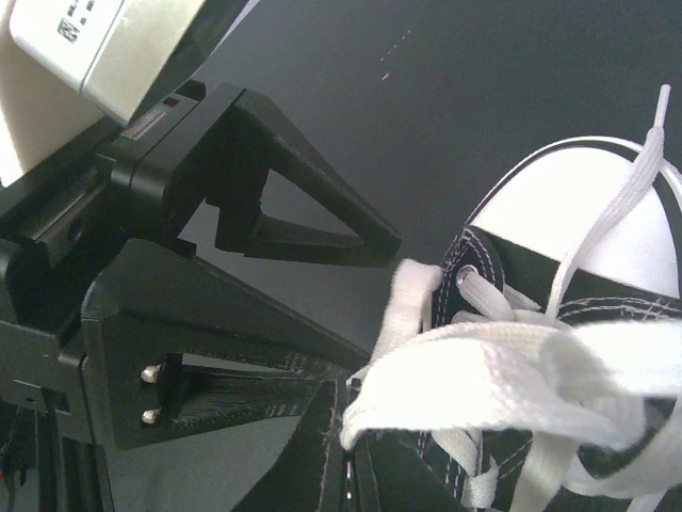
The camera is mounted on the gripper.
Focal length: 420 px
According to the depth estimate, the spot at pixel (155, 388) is 10.3 cm from the camera.
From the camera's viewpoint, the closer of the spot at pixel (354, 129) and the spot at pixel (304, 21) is the spot at pixel (354, 129).
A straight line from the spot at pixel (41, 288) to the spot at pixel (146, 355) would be 2.8 cm long.
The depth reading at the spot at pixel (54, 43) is 7.9 cm.
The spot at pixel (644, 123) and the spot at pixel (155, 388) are 21.2 cm apart.
